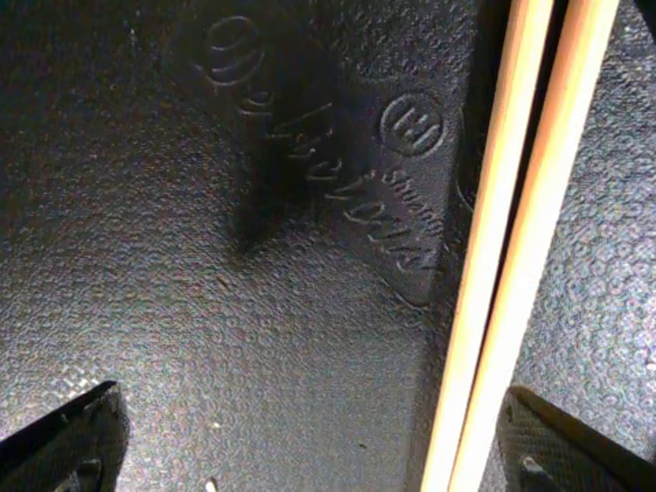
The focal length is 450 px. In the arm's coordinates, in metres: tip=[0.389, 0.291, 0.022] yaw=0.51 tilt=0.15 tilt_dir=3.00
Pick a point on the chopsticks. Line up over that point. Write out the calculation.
Chopsticks: at (540, 205)
Where the gripper would land: (318, 340)
Offset right in the image ~ 0.049 m
Offset up in the image ~ 0.040 m
Image right, in the arm's axes = (cos(yaw), sin(yaw)) = (cos(0.51), sin(0.51)) = (0.873, 0.488)
Image up, in the arm's axes = (-sin(yaw), cos(yaw)) = (-0.488, 0.873)
Move = offset right * image right + offset up * image up = 0.049 * (0.873, 0.488) + 0.040 * (-0.488, 0.873) = (0.023, 0.059) m
New position = tip + move = (0.389, 0.291) + (0.023, 0.059) = (0.412, 0.350) m
Length of the move = sqrt(0.023**2 + 0.059**2) = 0.063 m
Lined up before moving (within 0.02 m)? 0.063 >= 0.02, so no
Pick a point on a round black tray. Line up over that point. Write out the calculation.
Round black tray: at (146, 205)
Where the gripper would land: (318, 340)
Offset right in the image ~ -0.044 m
Offset up in the image ~ 0.035 m
Image right, in the arm's axes = (cos(yaw), sin(yaw)) = (cos(0.51), sin(0.51)) = (0.873, 0.488)
Image up, in the arm's axes = (-sin(yaw), cos(yaw)) = (-0.488, 0.873)
Move = offset right * image right + offset up * image up = -0.044 * (0.873, 0.488) + 0.035 * (-0.488, 0.873) = (-0.055, 0.009) m
New position = tip + move = (0.389, 0.291) + (-0.055, 0.009) = (0.334, 0.300) m
Length of the move = sqrt((-0.055)**2 + 0.009**2) = 0.056 m
Lined up before moving (within 0.02 m)? 0.056 >= 0.02, so no
